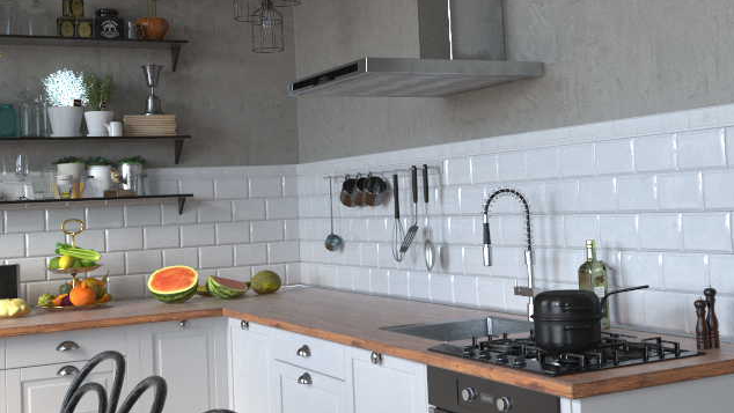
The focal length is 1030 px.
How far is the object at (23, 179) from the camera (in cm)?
486.1
